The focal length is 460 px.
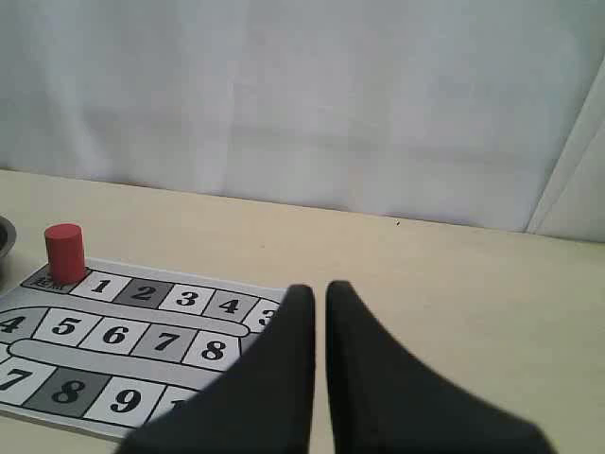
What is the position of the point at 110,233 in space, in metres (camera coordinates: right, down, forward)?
(-0.244, 0.031, 0.595)

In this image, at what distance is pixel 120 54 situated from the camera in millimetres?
644

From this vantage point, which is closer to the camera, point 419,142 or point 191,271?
point 191,271

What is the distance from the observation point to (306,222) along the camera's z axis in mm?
675

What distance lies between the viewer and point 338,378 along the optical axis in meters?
0.090

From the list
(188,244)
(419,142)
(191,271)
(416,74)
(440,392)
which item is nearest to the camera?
(440,392)

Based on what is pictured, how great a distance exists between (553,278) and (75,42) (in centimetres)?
70.8

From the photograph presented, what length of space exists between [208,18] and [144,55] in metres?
0.105

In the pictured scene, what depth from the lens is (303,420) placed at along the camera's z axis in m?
0.061

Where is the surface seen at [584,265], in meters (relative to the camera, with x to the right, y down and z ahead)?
(0.388, 0.078, 0.646)

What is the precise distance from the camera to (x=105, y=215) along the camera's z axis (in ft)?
2.087

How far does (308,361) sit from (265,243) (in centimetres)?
52.8

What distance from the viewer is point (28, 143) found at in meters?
0.714

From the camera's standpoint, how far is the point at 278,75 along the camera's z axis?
64.0 cm

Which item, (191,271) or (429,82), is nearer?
(191,271)

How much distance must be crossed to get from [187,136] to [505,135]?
455 millimetres

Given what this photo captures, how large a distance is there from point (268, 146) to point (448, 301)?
13.06 inches

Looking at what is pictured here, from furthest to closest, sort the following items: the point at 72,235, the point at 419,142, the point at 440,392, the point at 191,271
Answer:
the point at 419,142 > the point at 191,271 > the point at 72,235 > the point at 440,392

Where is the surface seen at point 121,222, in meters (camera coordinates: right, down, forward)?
(-0.240, 0.019, 0.621)

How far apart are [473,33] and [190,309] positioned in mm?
482

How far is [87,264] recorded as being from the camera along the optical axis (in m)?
0.527

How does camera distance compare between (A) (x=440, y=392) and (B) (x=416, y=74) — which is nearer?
(A) (x=440, y=392)

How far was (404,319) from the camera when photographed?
1.609 feet
